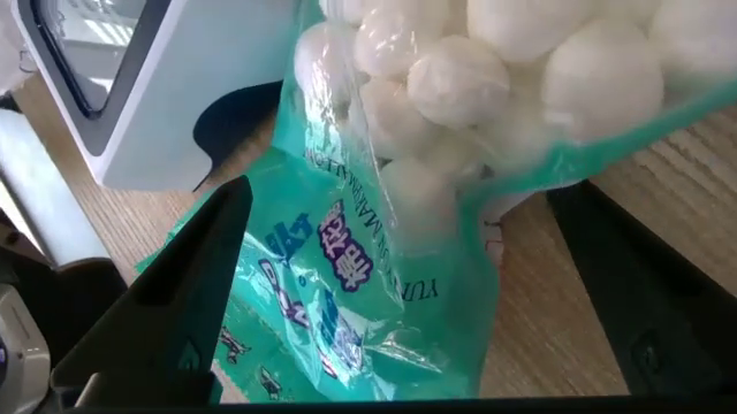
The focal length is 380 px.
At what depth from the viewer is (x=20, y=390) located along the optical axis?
13.71 inches

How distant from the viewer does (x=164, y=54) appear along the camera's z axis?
0.114 metres

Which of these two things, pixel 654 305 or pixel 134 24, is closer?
pixel 654 305

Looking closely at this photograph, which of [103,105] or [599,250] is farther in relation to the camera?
[103,105]

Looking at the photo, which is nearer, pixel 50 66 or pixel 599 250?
pixel 599 250

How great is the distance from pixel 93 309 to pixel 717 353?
0.534 meters

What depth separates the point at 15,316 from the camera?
361 millimetres

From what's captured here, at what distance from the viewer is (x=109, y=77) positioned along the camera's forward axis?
0.128 meters

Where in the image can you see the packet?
[462, 137]

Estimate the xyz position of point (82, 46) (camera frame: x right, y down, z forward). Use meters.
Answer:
(-0.104, -0.059, 0.134)

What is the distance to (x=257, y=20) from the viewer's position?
11.9cm

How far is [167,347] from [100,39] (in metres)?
0.120

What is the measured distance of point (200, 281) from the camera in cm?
8.2

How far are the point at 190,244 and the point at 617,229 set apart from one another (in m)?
0.099

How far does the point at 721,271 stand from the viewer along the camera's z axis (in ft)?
0.300

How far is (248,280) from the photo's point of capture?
13.3 cm

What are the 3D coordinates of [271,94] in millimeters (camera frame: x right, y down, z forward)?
(-40, -46, 152)
